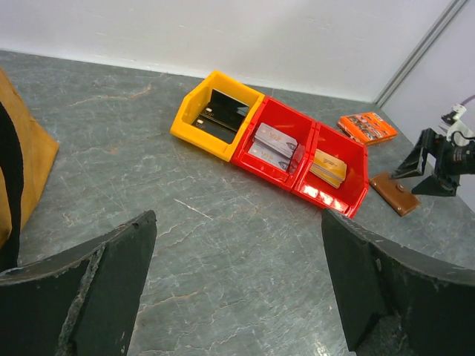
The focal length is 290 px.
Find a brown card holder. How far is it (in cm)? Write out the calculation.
Location: (395, 193)
Edges: (377, 175), (411, 210)
Size in pixels = sqrt((411 - 377)**2 + (210 - 175)**2) = 49 px
True size ~ 10.4 cm
Distance = focal length * true size / size in pixels = 290 * 10.4 / 49 = 61.6 cm
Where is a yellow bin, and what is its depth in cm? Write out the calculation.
Location: (195, 101)
Edges: (185, 97), (246, 128)
Size in pixels = sqrt((246 - 185)**2 + (128 - 97)**2) = 68 px
True size ~ 12.1 cm
Distance = focal length * true size / size in pixels = 290 * 12.1 / 68 = 51.6 cm
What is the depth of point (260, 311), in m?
0.386
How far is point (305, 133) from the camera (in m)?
0.618
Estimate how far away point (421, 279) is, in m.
0.067
